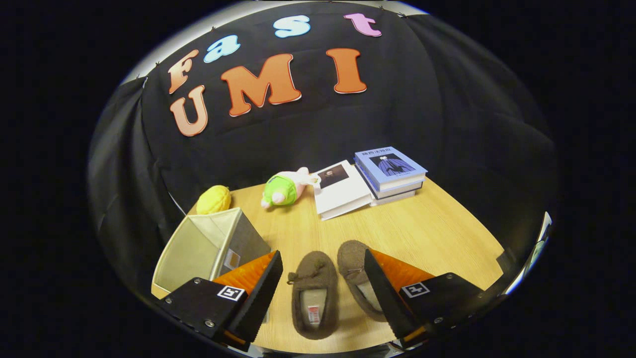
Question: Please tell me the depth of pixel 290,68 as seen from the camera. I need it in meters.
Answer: It's about 0.555 m away.

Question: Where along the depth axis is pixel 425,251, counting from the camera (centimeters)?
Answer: Looks like 27.6 cm.

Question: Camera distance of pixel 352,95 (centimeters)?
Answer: Around 65.1 cm.

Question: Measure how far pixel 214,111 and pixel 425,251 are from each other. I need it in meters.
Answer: Looks like 1.037 m.

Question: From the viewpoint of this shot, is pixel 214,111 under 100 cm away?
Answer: yes

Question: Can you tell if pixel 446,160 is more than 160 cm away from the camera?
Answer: no

